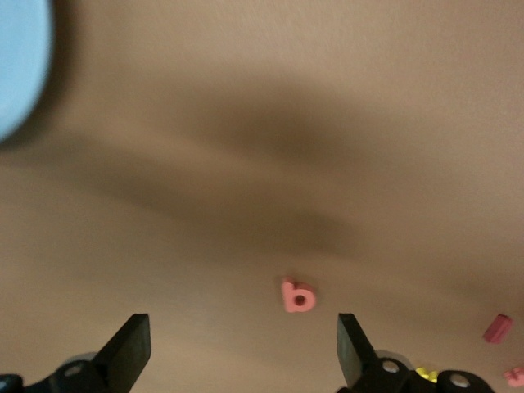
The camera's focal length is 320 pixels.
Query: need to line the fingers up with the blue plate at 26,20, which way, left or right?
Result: Left
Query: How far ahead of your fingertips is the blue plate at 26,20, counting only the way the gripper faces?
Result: Roughly 0.026 m
